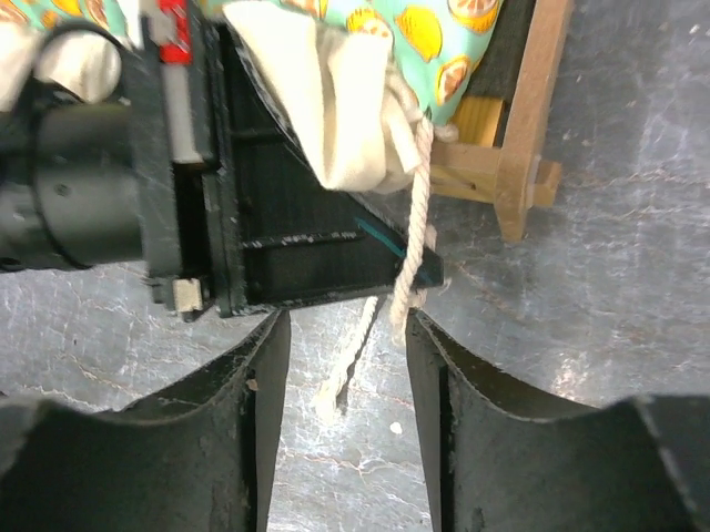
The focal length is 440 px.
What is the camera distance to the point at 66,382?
368 mm

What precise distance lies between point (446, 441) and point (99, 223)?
0.122m

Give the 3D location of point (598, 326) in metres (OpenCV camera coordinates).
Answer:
(0.128, 0.031, 0.225)

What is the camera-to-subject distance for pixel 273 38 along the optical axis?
0.450 feet

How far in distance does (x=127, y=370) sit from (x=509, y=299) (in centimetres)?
29.3

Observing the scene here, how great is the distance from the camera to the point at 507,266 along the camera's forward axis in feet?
0.800

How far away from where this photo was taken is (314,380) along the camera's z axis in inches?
11.11

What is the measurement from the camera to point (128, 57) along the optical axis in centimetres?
12.4

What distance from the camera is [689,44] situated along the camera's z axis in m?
0.220

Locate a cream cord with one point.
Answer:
(409, 237)

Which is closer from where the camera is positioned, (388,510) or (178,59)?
(178,59)

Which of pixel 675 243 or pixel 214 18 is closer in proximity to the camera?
pixel 214 18

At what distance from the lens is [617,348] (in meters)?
0.221

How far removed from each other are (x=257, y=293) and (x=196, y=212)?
3.5 cm

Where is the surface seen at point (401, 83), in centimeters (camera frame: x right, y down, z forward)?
(1.6, -6.0, 14.3)

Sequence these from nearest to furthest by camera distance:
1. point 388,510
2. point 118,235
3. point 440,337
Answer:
point 440,337, point 118,235, point 388,510

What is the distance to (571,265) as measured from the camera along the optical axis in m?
0.232

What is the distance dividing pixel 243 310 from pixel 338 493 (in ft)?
0.594
